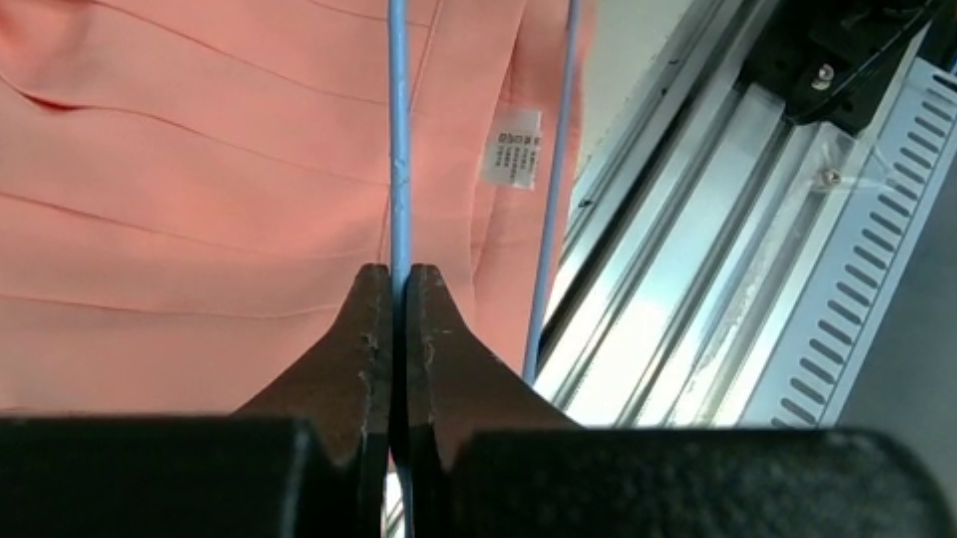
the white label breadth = 0.025 m
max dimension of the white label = 0.040 m
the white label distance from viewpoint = 0.378 m
